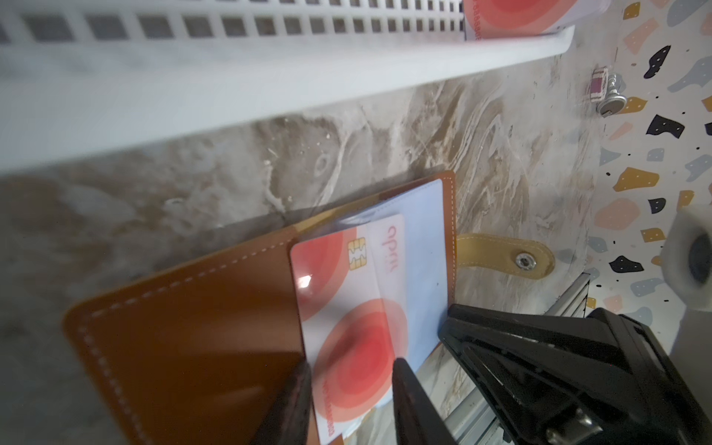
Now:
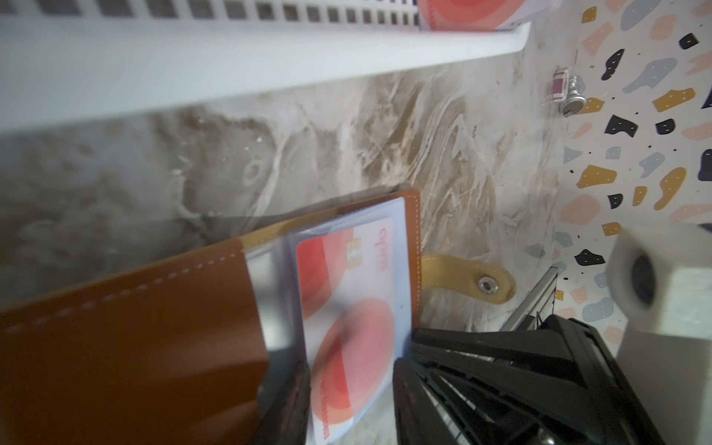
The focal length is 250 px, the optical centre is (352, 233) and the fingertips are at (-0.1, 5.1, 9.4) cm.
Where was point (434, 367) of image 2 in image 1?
[469, 341]
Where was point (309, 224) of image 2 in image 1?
[354, 211]
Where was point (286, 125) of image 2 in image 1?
[349, 124]
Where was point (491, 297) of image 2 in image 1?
[529, 272]
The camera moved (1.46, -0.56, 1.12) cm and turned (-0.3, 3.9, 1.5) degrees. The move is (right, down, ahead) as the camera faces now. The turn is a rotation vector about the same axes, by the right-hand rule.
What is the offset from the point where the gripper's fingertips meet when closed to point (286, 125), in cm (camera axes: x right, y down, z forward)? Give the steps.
Match in image 1: (349, 124)
Lens distortion: small
With the camera's turn undone = (349, 124) rotated by (0.3, -3.9, -1.5) degrees = (329, 122)
Parallax in x = 329 - 286 = 43 px
Pixels from centre = 329 - 352 = -23 px
Depth = (focal length * move right - pixels from centre * move ahead) / parallax = (250 * 1.46 - (-23) * 1.12) / 43 = (365 - (-25.76)) / 43 = 390.76 / 43 = 9.1 cm
Right of the camera ~ -2.4 cm
Down from the camera ~ -3.7 cm
From the fingertips = (right, down, depth) - fingertips = (-2.4, -3.7, 9.1) - (-0.1, 5.1, 9.4) = (-2.3, -8.8, -0.3) cm
If I closed now, would that point be between the fingertips? no
